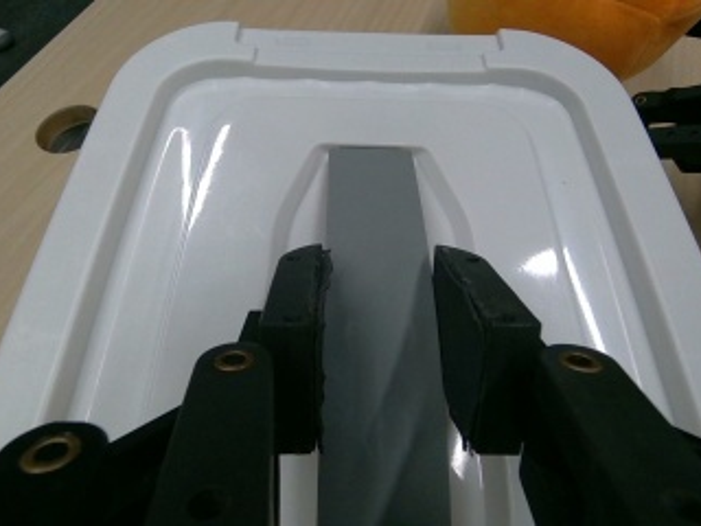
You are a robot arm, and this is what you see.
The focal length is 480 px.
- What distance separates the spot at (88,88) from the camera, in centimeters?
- 36.7cm.
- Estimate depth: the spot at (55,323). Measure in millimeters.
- 95mm.
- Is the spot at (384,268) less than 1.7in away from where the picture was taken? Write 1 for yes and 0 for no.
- 0
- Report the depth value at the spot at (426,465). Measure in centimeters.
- 8.3cm.
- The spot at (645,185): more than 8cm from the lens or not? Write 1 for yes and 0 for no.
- 1
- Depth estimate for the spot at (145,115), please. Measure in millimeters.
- 141mm.
